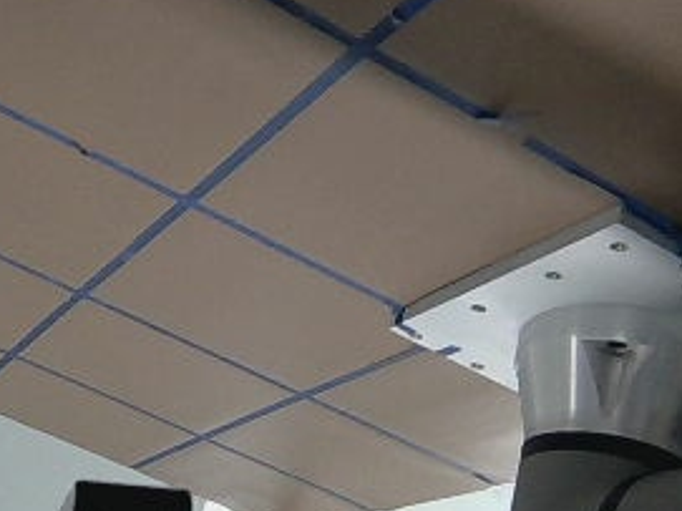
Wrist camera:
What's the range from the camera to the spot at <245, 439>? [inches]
That's 38.0 inches.
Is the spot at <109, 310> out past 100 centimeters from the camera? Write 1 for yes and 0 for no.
0
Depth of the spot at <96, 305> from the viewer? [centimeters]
84.7 centimeters or so.
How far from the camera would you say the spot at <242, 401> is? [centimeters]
Looks like 91.2 centimeters.
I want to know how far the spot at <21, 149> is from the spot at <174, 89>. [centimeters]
The distance is about 13.7 centimeters.
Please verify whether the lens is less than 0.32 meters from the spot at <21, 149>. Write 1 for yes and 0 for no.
0
